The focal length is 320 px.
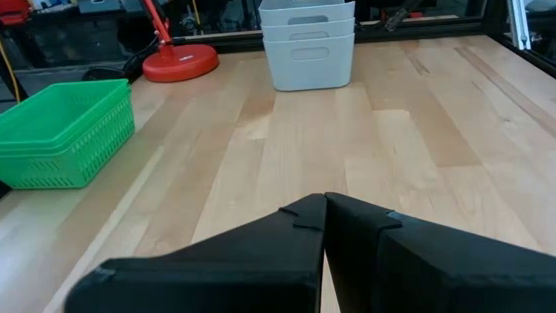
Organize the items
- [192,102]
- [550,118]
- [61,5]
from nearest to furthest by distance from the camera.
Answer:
[550,118], [192,102], [61,5]

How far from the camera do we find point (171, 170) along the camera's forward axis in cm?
39.0

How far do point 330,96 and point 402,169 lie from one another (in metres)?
0.20

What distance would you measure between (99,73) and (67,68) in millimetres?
2822

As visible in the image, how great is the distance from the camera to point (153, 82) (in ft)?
2.06

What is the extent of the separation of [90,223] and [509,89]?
579 mm

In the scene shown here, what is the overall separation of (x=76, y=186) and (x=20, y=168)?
0.06m

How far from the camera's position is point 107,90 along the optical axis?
0.43 meters

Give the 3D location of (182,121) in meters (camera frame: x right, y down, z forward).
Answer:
(-0.140, -0.052, 0.485)

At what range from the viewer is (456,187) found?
317 mm

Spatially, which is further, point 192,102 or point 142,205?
point 192,102

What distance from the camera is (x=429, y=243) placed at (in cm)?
5.9

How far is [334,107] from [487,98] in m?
0.22

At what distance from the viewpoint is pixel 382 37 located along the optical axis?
680mm

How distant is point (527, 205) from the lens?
0.29 m

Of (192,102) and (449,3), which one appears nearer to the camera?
(192,102)

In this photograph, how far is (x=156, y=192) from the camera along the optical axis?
0.36 meters

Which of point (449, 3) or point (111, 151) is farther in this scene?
point (449, 3)

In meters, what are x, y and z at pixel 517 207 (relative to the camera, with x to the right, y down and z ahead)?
(0.221, 0.047, 0.286)

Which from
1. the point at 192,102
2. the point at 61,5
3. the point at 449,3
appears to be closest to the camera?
the point at 192,102

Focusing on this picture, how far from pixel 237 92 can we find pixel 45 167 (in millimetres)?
293

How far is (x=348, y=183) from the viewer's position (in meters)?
0.34

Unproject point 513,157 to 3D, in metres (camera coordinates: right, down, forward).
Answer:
(0.261, 0.001, 0.343)
